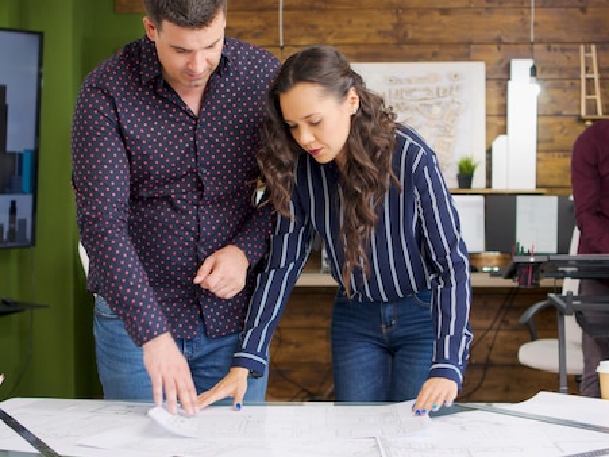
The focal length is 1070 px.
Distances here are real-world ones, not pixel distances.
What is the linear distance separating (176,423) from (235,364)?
28 centimetres

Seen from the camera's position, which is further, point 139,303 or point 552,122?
point 552,122

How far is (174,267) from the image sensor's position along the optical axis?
2100mm

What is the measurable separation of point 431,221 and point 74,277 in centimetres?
371

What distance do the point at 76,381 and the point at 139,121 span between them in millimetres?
3647

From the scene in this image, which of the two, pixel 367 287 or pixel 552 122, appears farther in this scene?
pixel 552 122

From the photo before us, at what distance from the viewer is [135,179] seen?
2.06 m

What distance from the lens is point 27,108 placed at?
4.91 m

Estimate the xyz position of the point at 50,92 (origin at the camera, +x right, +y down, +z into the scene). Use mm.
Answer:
(-1278, -684, 5421)

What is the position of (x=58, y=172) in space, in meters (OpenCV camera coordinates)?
(-1.24, -0.28, 5.43)

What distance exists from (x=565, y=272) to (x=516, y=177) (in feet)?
6.74

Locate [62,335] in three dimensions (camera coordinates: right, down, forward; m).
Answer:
(-1.22, 0.54, 5.41)

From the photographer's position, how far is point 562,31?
18.4 ft

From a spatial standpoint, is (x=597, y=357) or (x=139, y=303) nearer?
(x=139, y=303)

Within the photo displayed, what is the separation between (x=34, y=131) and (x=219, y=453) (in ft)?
11.8

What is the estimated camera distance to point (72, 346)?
17.7ft

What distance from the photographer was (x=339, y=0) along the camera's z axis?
5.70 meters

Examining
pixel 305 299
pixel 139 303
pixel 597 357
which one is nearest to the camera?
pixel 139 303

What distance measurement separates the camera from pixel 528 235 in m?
5.53

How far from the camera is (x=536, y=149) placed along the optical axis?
5615 millimetres

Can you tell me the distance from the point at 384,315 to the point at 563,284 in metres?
2.63

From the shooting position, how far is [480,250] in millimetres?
5557

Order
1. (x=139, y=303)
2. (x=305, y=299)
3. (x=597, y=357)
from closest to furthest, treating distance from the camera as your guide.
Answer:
(x=139, y=303)
(x=597, y=357)
(x=305, y=299)
